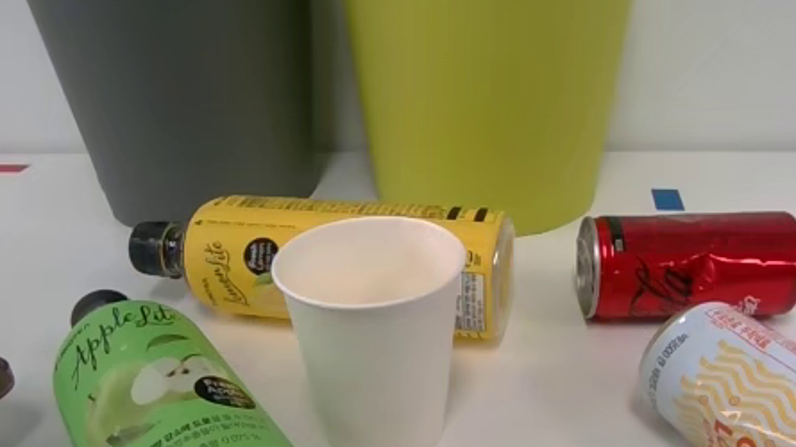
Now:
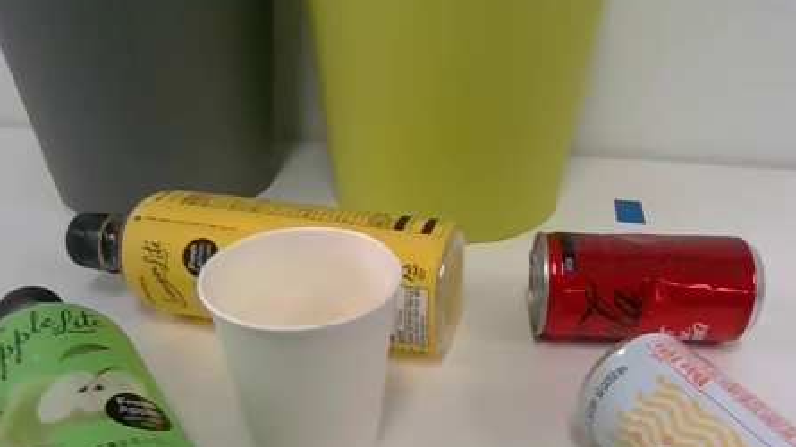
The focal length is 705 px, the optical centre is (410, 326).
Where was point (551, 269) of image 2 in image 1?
[602, 250]
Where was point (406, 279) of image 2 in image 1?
[466, 263]
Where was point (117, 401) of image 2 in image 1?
[204, 382]
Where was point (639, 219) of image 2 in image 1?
[678, 205]
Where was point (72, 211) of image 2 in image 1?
[127, 225]
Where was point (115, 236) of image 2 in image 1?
[176, 243]
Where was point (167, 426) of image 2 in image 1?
[251, 405]
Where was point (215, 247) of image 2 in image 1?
[275, 245]
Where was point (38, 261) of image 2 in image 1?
[99, 274]
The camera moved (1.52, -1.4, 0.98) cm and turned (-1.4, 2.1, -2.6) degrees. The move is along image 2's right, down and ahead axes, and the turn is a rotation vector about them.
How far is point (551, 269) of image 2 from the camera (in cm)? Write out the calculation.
In image 1: (602, 250)
Lens distortion: small
With the camera's turn undone = (602, 250) rotated by (1.4, -2.1, 2.6) degrees = (579, 241)
Parallax in x = 579 - 551 = 28 px
Pixels from centre = 579 - 410 = 169 px
Depth = (focal length · move right - pixels from centre · move ahead) / parallax = (705 · 1.52 - 169 · 0.98) / 28 = (1071.6 - 165.62) / 28 = 905.98 / 28 = 32.4 cm
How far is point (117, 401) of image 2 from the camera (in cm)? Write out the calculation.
In image 1: (204, 382)
Lens distortion: small
With the camera's turn undone = (204, 382) rotated by (1.4, -2.1, 2.6) degrees = (174, 355)
Parallax in x = 174 - 117 = 57 px
Pixels from centre = 174 - 410 = -236 px
Depth = (focal length · move right - pixels from centre · move ahead) / parallax = (705 · 1.52 - (-236) · 0.98) / 57 = (1071.6 - (-231.28)) / 57 = 1302.88 / 57 = 22.9 cm
